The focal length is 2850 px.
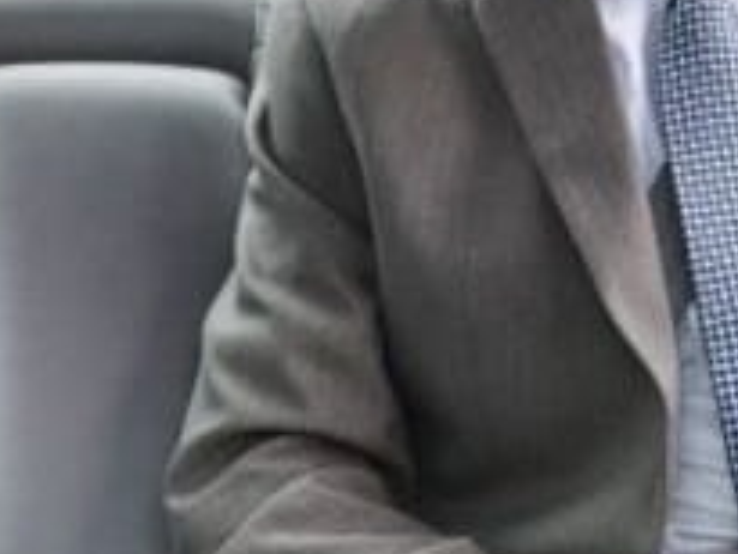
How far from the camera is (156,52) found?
6.93 feet

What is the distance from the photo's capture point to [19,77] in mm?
2071

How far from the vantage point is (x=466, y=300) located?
1.80 meters

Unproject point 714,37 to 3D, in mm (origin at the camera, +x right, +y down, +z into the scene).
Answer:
(221, -153, 1812)

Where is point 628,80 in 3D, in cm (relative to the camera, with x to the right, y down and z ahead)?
(17, -13, 185)

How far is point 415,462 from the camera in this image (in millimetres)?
1877

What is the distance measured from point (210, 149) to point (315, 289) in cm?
27

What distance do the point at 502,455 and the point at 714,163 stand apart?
0.23 meters

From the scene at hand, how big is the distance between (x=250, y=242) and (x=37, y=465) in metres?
0.22

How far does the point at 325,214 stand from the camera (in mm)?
1878

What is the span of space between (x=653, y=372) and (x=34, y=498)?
48 centimetres

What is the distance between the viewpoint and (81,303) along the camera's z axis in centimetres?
202

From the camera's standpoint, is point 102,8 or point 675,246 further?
point 102,8

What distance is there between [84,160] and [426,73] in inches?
12.2

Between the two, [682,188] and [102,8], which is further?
[102,8]

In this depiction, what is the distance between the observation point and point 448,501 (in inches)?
73.2

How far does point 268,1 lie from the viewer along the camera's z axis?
6.98 ft

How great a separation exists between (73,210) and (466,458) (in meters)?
0.37

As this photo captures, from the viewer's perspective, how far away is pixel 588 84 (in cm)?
180

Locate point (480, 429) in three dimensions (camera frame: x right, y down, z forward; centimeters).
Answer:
(7, 10, 182)

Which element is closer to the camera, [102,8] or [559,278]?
[559,278]
